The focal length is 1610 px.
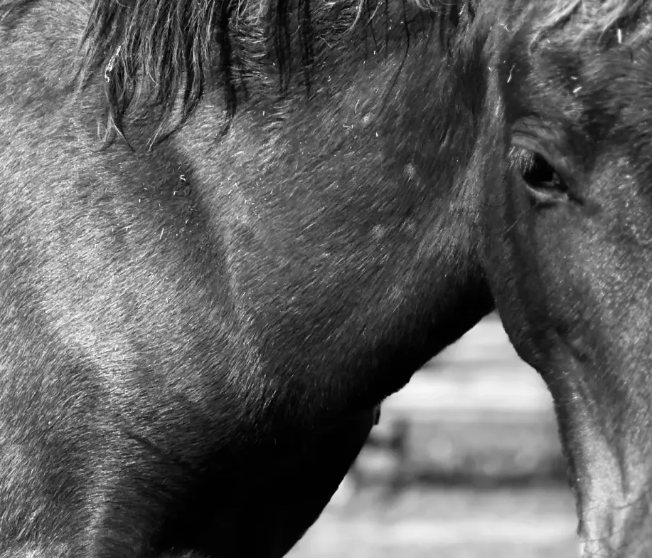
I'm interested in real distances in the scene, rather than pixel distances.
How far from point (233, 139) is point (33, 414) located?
57 cm

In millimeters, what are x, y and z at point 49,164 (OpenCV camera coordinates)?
(-480, -199, 2776)

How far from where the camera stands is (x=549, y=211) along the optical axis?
7.63 ft

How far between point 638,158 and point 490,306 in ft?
1.74

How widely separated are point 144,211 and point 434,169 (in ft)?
1.63

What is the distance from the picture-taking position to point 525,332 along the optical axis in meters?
2.44

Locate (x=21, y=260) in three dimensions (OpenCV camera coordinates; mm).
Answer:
(-521, -30, 2742)

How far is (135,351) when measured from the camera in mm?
2664

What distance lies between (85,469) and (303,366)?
1.30ft

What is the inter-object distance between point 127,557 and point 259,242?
0.56 meters

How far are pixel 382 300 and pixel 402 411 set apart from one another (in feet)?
27.4

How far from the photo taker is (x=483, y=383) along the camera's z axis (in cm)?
1191

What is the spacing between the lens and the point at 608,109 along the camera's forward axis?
2.26 m

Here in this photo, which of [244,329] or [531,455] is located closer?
[244,329]

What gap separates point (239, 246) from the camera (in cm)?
270

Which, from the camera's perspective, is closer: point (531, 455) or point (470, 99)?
point (470, 99)

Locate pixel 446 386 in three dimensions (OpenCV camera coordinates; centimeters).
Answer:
(84, 74, 1134)

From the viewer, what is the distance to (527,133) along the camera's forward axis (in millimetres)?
2342

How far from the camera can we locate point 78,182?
275 cm

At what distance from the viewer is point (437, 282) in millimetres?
2632
